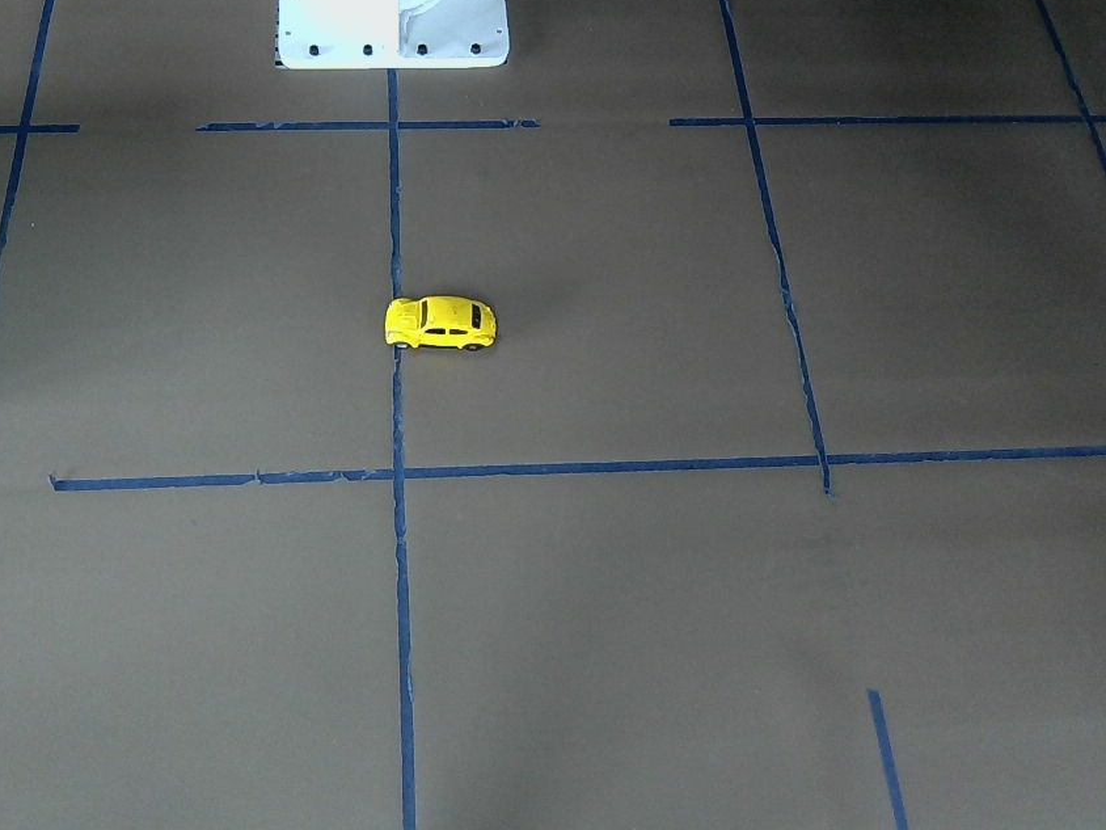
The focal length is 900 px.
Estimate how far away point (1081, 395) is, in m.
0.895
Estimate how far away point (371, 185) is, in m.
0.961
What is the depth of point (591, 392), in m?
0.878
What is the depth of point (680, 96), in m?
1.025
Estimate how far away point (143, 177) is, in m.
0.959
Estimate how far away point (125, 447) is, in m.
0.833
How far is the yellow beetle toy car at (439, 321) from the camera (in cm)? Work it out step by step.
Edge pixels: (383, 321), (495, 321)
True size ≈ 10.9 cm
Size in pixels = 495 - 383 = 112 px
Depth = focal length * true size / size in pixels = 900 * 10.9 / 112 = 87.6 cm
